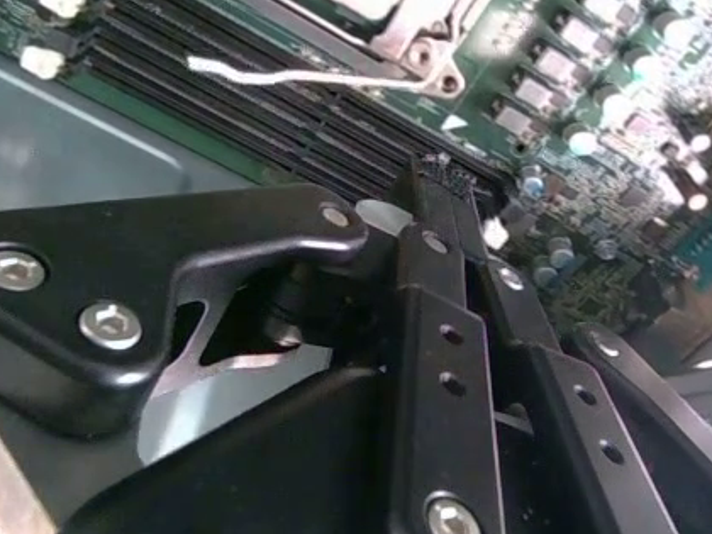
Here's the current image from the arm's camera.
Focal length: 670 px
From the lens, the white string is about 202 mm away.
